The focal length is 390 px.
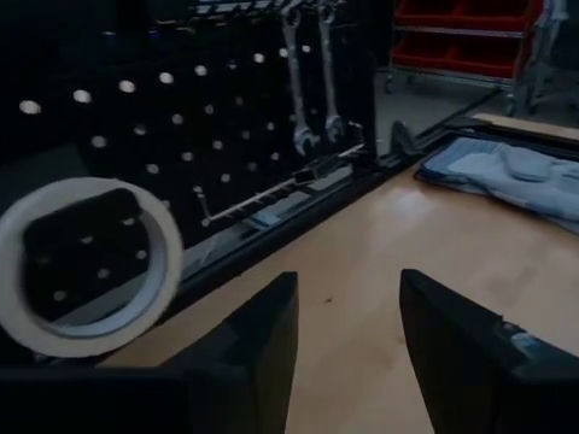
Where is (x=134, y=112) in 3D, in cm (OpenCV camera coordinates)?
(-11.5, -7.8, 29.9)

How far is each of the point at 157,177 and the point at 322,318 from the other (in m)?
0.18

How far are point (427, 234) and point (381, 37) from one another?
11.360ft

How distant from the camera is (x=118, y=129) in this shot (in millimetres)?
293

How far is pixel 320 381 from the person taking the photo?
0.28m

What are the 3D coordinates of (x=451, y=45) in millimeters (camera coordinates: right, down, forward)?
(1356, -1435, 3181)

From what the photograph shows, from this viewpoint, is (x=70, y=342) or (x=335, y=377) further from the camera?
(x=335, y=377)

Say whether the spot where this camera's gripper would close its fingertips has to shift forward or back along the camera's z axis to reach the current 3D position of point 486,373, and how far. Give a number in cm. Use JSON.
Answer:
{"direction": "back", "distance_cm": 4.9}

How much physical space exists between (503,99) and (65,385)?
3.77m

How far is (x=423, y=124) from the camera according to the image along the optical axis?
285.9cm

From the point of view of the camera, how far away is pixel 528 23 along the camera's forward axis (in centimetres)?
269.4

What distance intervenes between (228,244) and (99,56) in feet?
0.64

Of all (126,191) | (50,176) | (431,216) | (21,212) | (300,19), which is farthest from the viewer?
(431,216)

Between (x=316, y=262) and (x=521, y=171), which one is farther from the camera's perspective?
(x=521, y=171)

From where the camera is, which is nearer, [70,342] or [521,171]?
[70,342]

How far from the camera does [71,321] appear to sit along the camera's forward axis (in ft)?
0.99

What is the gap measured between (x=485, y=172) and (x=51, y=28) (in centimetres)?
46.1

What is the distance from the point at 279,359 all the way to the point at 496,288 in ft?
1.06

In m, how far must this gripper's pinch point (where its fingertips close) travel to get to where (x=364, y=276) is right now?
0.27

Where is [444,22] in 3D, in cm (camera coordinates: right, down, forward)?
(125.2, -157.1, 307.5)

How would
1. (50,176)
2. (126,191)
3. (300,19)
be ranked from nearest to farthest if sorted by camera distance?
1. (126,191)
2. (50,176)
3. (300,19)

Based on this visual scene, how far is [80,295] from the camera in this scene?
0.30 metres

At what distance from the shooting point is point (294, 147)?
1.345 feet

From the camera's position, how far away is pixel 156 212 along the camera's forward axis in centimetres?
24.3

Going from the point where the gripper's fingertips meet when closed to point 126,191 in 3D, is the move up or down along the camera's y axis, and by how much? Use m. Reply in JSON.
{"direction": "up", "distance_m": 0.034}

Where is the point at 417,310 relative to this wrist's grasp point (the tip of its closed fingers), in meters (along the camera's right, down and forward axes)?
(0.013, 0.001, -0.021)

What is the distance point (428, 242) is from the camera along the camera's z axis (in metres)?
0.41
